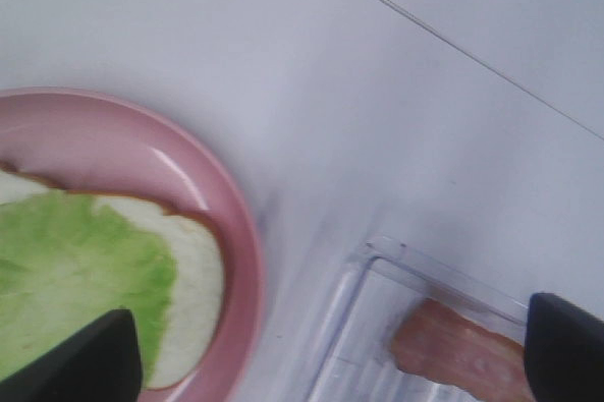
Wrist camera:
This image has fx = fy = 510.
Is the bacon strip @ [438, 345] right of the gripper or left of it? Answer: right
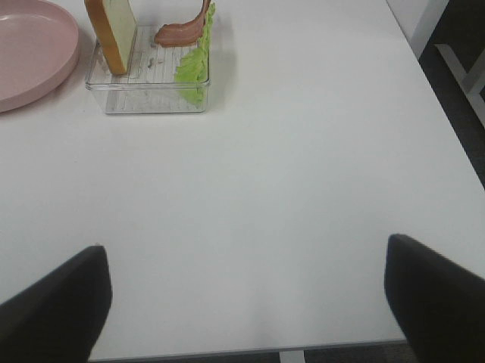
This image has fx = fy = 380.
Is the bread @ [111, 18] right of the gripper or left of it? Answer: left
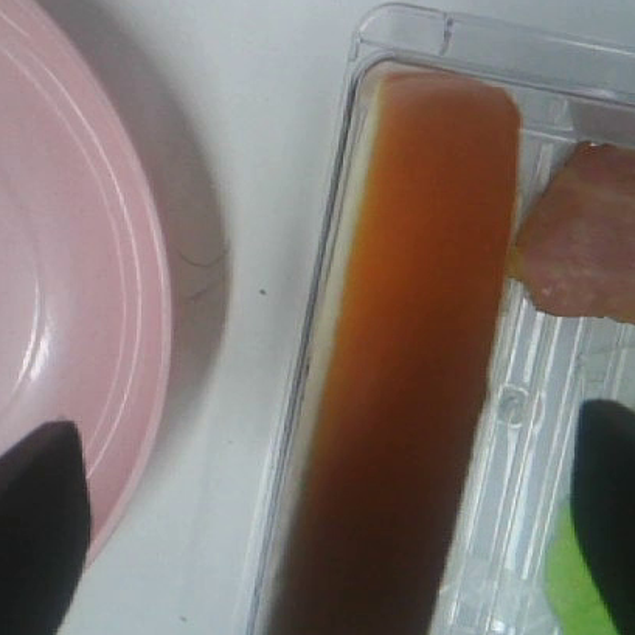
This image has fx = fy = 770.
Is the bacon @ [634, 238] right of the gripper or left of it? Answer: right
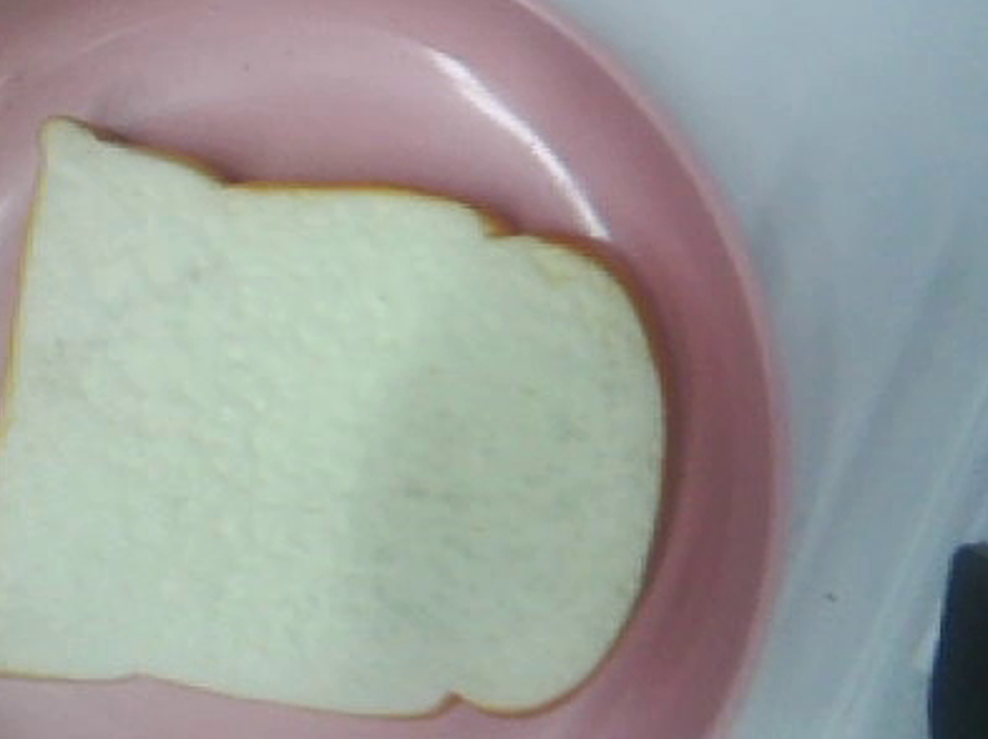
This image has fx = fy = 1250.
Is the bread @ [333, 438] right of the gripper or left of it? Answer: left
